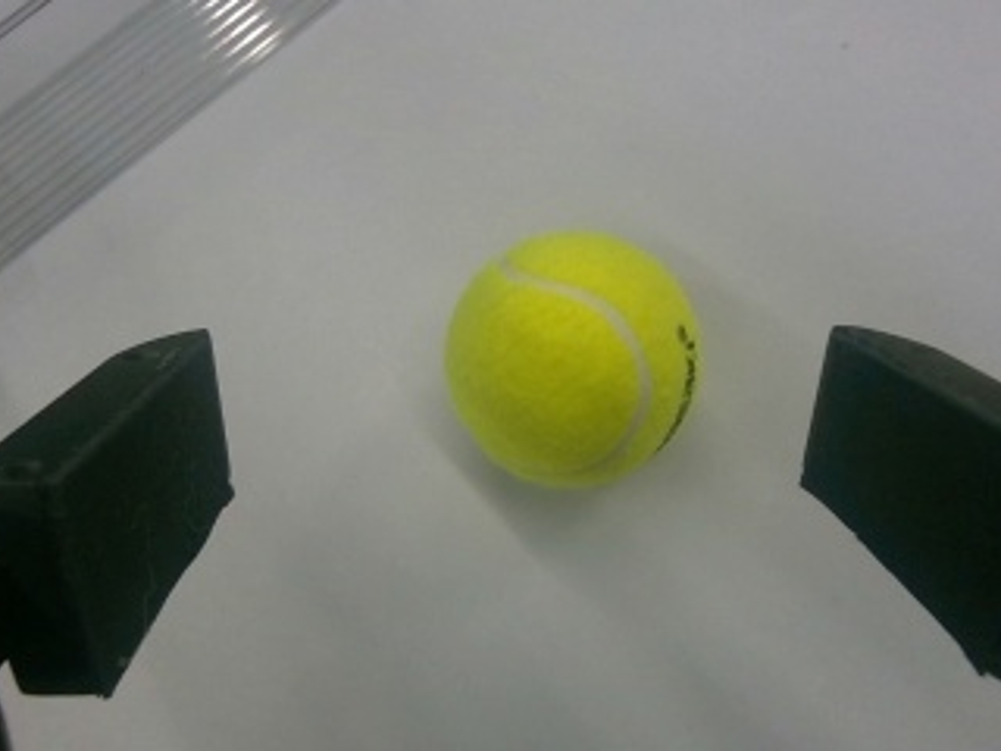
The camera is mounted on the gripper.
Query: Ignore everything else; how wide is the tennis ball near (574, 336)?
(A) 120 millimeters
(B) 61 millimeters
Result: (B)
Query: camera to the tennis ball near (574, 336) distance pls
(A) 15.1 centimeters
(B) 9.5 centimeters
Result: (A)
